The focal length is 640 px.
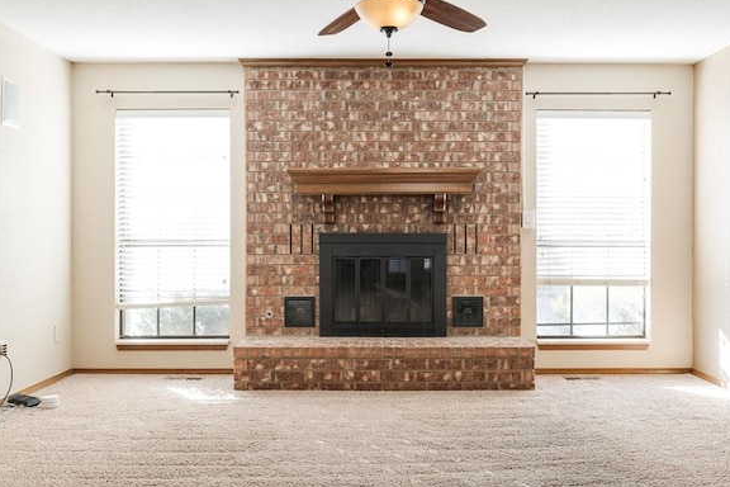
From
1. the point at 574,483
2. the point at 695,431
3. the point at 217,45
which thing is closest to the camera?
the point at 574,483

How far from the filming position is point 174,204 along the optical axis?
536cm

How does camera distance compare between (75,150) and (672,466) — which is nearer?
(672,466)

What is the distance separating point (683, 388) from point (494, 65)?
9.51ft

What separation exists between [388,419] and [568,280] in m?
2.22

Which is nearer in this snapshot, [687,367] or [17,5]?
[17,5]

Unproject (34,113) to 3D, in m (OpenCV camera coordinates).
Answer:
(-2.44, -0.96, 4.78)

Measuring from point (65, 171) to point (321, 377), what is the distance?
2671 mm

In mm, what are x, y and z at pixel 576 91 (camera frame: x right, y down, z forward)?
(1753, -1259, 5268)

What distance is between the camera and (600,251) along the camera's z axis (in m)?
5.31

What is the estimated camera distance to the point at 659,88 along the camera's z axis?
5275mm

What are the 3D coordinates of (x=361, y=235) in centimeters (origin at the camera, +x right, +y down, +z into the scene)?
(-3, -7, 517)

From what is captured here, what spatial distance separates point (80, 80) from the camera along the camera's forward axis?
536 centimetres

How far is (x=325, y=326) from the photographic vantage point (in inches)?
203

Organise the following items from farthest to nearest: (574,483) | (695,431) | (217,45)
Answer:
(217,45), (695,431), (574,483)

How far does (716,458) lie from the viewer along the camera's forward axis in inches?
124

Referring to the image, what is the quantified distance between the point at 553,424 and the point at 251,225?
9.17 feet

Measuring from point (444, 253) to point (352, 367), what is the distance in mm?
1202

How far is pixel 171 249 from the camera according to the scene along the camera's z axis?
5.37 meters

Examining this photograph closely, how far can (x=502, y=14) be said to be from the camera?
410cm

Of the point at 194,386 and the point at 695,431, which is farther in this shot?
the point at 194,386

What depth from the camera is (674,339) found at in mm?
5264

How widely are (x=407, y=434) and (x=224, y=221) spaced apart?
2.58m
